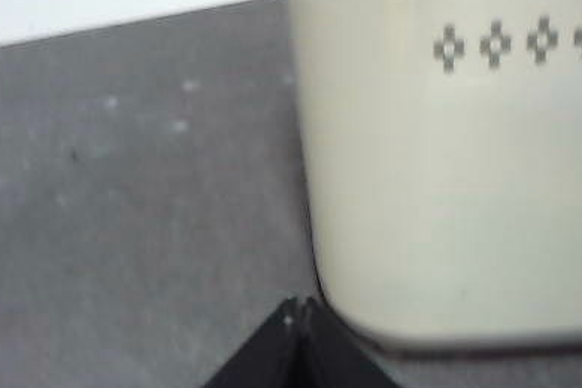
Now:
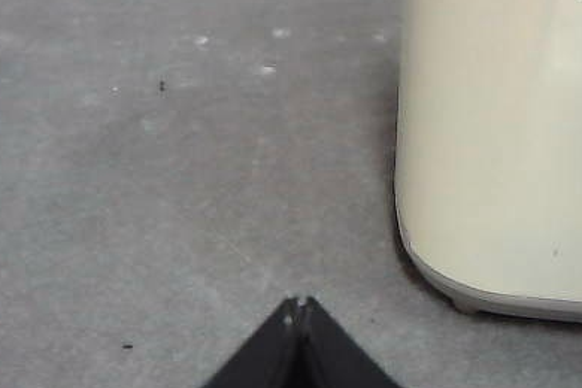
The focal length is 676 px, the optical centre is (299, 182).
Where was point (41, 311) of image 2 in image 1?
out of view
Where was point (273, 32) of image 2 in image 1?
[183, 85]
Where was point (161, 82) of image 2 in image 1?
[73, 152]
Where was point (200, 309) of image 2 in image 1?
out of view
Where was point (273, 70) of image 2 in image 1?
[186, 126]
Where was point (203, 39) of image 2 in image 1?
[112, 101]
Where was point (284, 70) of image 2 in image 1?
[197, 125]
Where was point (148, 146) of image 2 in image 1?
[65, 223]
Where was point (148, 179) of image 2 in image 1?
[68, 258]
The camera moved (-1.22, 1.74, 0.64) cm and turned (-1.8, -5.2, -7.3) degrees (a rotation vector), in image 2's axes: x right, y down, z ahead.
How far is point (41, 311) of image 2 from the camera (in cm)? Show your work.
Same point in image 1: out of view, so can't triangulate
Depth ≈ 29.8 cm
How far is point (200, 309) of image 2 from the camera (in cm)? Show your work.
Same point in image 1: out of view, so can't triangulate
Depth ≈ 29.3 cm
